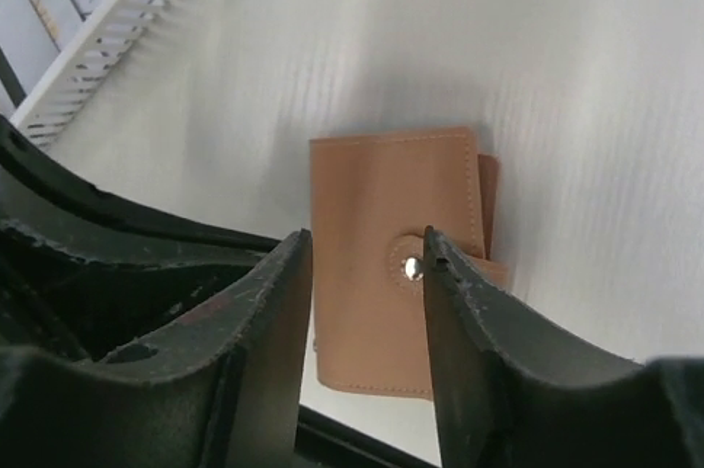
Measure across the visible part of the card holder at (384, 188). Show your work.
Real span ~ 10.3 cm
Opposite edges: (405, 133), (414, 396)
Span in pixels = sqrt((414 - 405)**2 + (396 - 133)**2) = 263 px
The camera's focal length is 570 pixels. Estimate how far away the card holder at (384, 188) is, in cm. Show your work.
Distance from the camera = focal length * real span / span in pixels = 570 * 10.3 / 263 = 22.3 cm
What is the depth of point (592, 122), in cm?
20.5
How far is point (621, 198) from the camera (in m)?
0.203
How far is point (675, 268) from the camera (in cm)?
19.7
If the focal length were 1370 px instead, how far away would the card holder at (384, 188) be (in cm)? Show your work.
Distance from the camera = focal length * real span / span in pixels = 1370 * 10.3 / 263 = 53.7 cm
